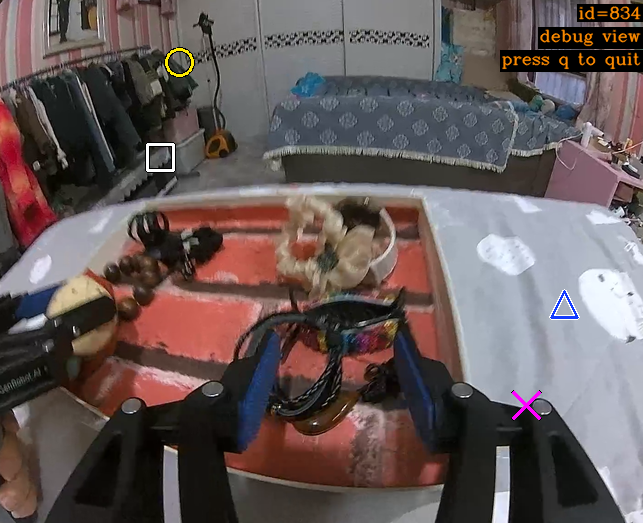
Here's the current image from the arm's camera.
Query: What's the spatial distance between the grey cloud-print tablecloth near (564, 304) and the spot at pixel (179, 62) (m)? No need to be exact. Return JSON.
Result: {"value_m": 3.9}
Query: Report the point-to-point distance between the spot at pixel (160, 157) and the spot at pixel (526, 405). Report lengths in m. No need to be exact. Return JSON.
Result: {"value_m": 2.6}
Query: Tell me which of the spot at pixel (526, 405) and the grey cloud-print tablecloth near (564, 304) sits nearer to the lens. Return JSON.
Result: {"value": "spot at pixel (526, 405)"}
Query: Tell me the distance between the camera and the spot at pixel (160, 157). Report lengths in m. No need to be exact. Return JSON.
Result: {"value_m": 2.0}
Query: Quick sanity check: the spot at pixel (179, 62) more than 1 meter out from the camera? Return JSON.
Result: {"value": true}
